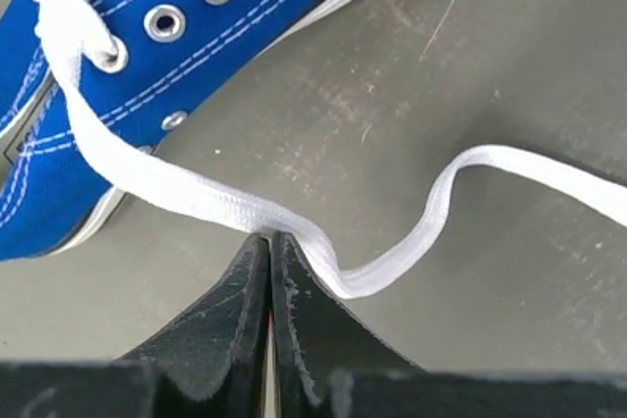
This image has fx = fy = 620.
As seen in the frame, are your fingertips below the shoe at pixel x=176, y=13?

yes

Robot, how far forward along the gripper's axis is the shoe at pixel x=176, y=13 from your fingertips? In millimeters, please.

41

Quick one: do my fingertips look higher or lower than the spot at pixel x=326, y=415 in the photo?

higher

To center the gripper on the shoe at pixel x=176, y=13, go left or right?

left

